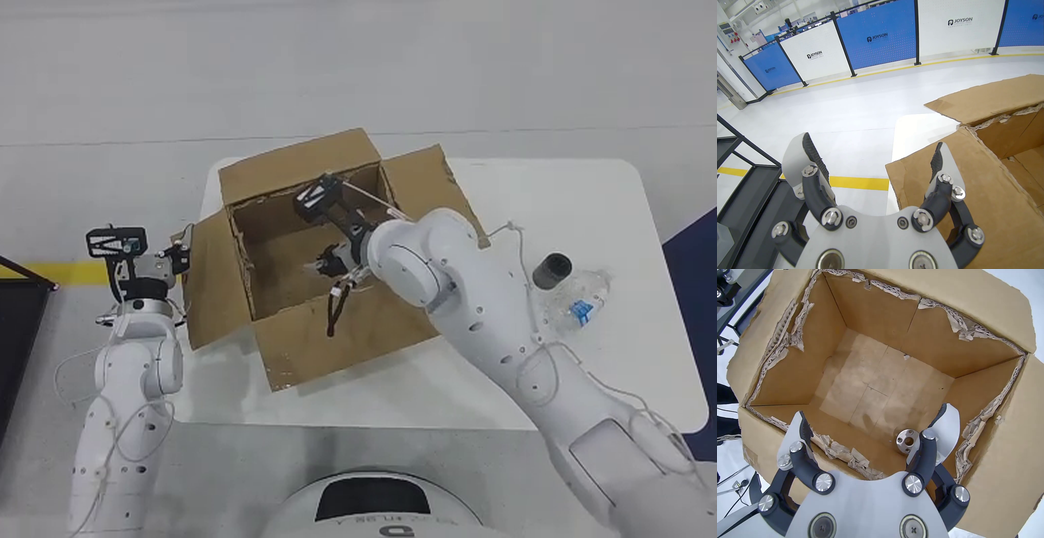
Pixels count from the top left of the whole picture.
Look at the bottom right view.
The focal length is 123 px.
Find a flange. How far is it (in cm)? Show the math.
Location: (902, 444)
Edges: (899, 448), (915, 430)
Size in pixels = sqrt((915 - 899)^2 + (448 - 430)^2) = 24 px
Actual size ≈ 5.4 cm
Depth = focal length * actual size / size in pixels = 123 * 5.4 / 24 = 27.7 cm
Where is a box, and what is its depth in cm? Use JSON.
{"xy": [876, 320], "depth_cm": 22.1}
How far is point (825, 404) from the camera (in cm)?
31.0
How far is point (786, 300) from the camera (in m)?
0.158
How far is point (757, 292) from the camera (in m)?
0.894
